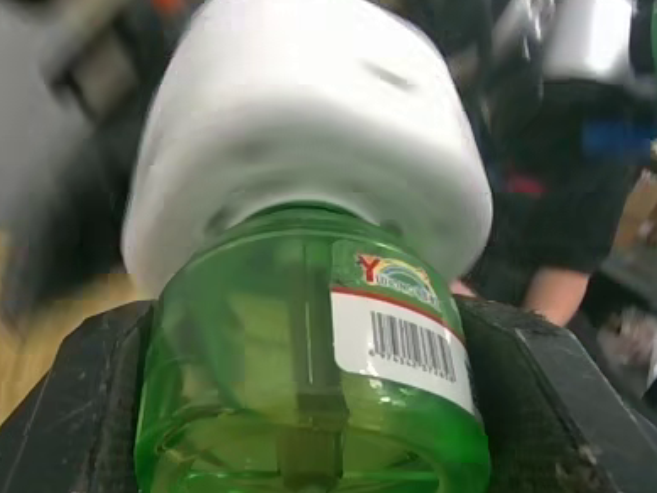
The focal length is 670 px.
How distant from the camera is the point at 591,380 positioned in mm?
72

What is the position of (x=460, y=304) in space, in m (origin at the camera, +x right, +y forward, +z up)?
(0.017, 0.091, -0.008)

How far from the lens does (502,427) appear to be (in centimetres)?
7.6

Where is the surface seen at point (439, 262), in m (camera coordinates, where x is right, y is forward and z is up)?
(0.017, 0.108, -0.003)

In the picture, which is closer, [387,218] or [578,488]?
[578,488]

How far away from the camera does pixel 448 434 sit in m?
0.070

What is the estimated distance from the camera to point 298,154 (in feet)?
0.296

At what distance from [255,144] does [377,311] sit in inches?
1.20

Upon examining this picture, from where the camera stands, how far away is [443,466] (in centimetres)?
7.1

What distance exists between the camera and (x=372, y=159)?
0.301 feet

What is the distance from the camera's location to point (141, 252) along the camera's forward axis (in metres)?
0.101

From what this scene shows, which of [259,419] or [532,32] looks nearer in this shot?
[259,419]

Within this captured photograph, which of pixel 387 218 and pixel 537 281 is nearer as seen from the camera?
pixel 387 218

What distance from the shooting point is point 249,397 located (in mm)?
64

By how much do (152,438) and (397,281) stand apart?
1.26 inches

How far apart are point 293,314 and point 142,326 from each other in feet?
0.078
